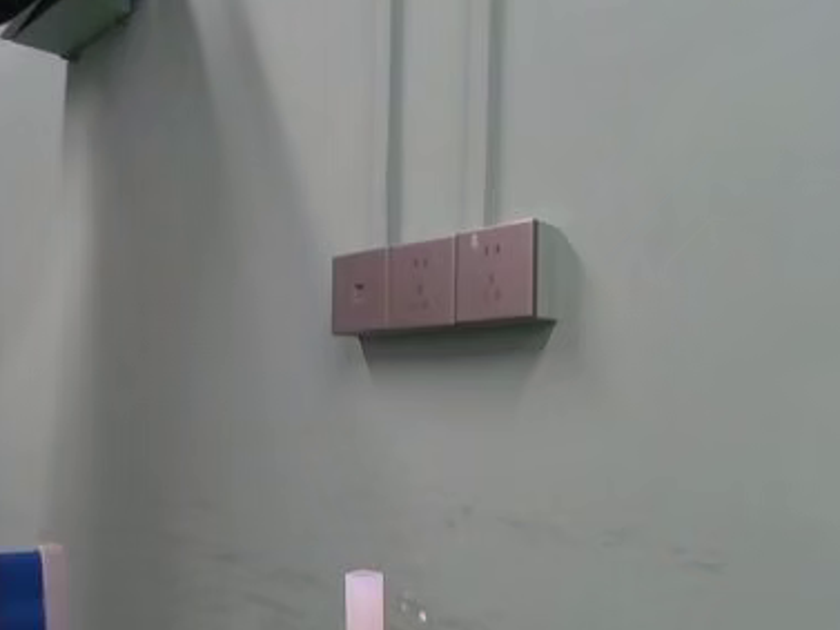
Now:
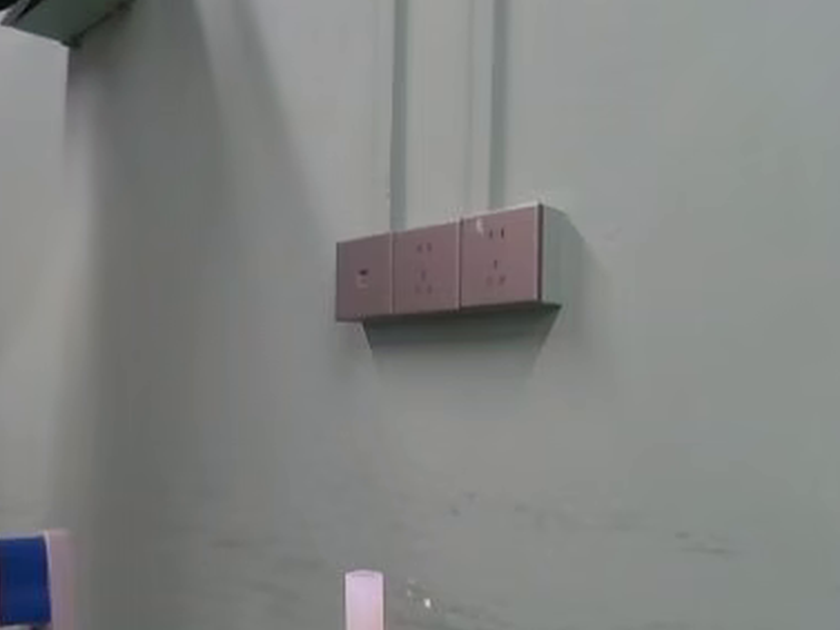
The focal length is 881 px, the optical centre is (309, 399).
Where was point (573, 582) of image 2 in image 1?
[569, 596]
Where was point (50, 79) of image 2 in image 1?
[48, 92]
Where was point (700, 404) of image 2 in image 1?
[695, 418]
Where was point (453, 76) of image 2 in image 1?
[449, 92]
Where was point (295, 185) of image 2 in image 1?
[291, 199]
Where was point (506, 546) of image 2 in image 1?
[502, 560]
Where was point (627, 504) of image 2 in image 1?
[622, 518]
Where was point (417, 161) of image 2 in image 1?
[413, 176]
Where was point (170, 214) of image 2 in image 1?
[167, 227]
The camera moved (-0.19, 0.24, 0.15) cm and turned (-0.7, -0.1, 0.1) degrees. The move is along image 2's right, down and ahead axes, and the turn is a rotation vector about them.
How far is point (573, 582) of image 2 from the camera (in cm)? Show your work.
In image 1: (569, 596)
Lens distortion: small
Without the rotation = (569, 596) rotated by (0.7, 0.1, -0.1) degrees = (570, 584)
Parallax in x = 570 - 573 = -3 px, too small to triangulate
Estimated depth ≈ 76.2 cm
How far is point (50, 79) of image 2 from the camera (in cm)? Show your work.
In image 1: (48, 92)
Lens distortion: small
Without the rotation = (48, 92) rotated by (0.7, 0.1, -0.1) degrees = (48, 80)
Parallax in x = 48 - 50 = -2 px, too small to triangulate
Estimated depth ≈ 164.0 cm
